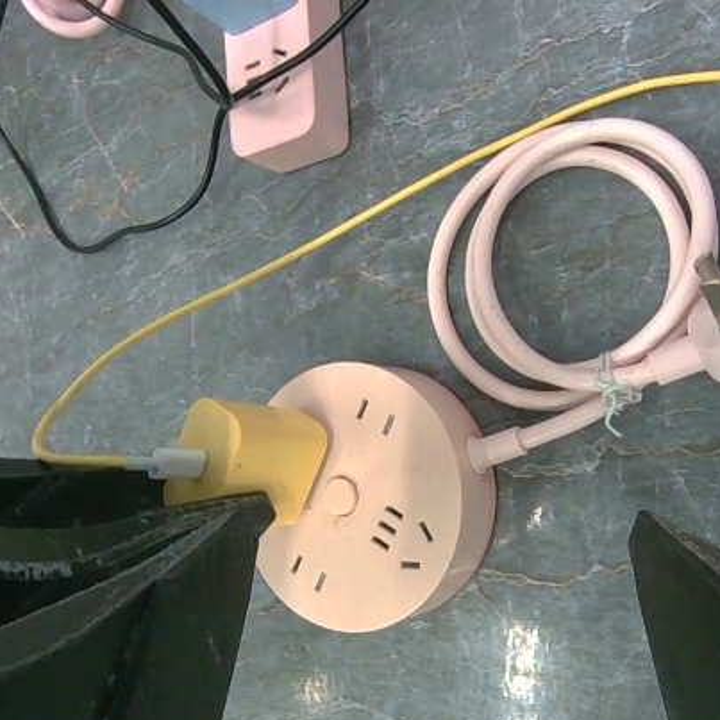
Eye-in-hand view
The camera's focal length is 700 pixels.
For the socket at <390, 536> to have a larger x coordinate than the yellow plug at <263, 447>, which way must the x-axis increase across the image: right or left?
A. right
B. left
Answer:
A.
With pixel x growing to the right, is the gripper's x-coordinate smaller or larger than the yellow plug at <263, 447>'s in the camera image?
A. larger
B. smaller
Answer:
A.
